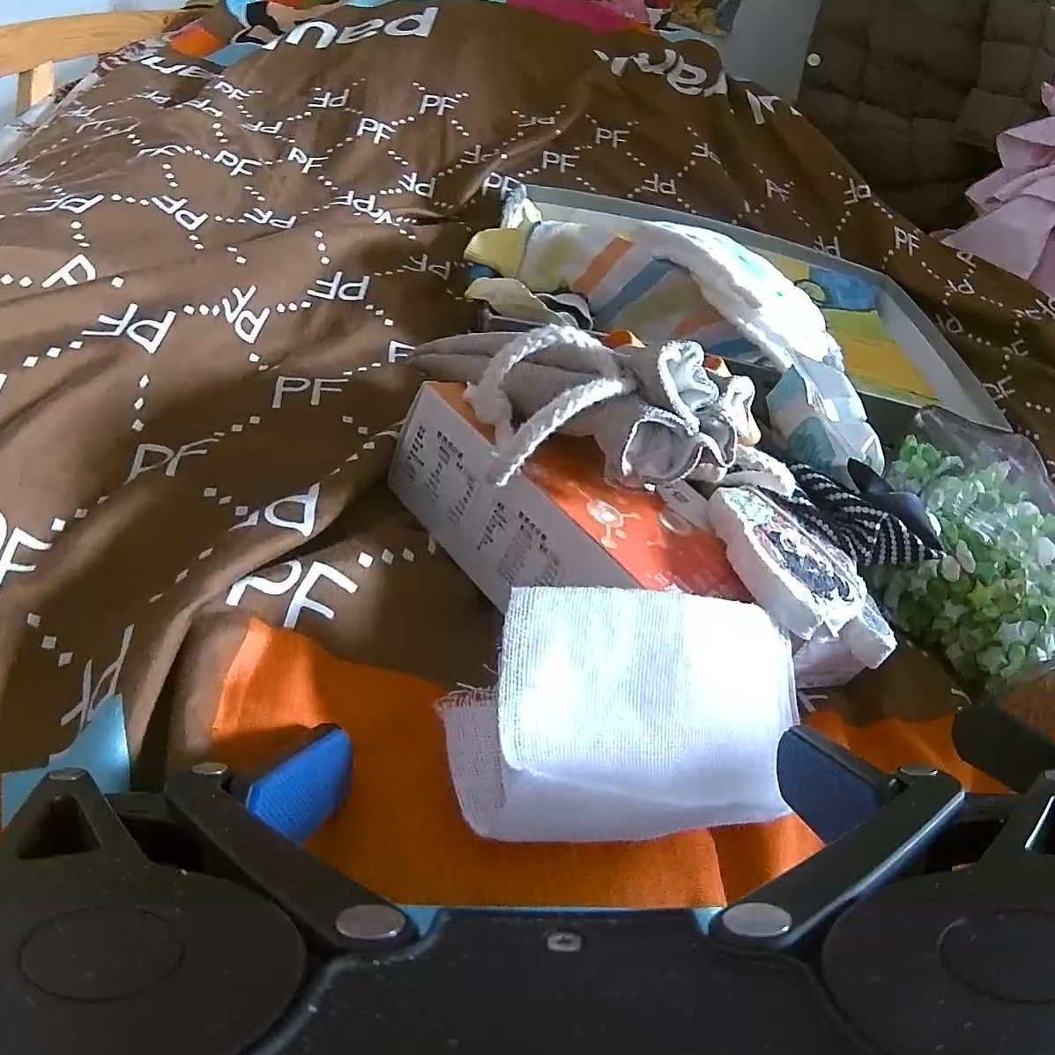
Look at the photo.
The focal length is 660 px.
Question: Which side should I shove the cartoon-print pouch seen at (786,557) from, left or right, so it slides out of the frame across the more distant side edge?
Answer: Right

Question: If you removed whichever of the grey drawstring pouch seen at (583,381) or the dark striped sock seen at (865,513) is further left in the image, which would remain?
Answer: The dark striped sock

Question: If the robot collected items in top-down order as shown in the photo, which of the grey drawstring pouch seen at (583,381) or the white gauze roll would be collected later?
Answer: The white gauze roll

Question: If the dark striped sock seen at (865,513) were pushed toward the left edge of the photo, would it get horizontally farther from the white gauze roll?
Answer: No

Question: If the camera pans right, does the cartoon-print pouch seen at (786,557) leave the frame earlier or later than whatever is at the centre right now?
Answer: Later

